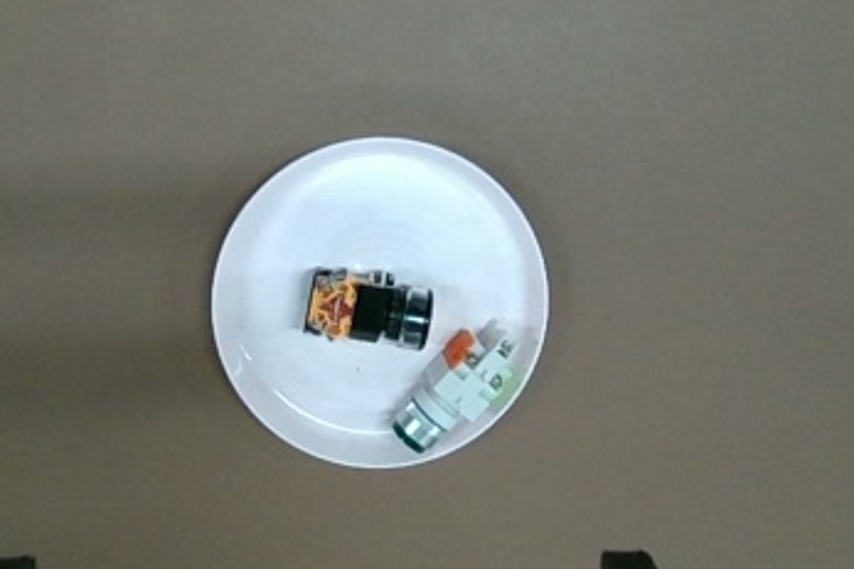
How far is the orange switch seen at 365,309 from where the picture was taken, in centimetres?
roughly 50.7 centimetres

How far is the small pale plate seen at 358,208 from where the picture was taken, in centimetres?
roughly 52.6 centimetres

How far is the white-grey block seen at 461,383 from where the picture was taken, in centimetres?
roughly 51.0 centimetres

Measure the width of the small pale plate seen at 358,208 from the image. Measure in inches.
roughly 7.3 inches

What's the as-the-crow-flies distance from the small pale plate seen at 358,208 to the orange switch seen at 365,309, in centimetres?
roughly 5.8 centimetres

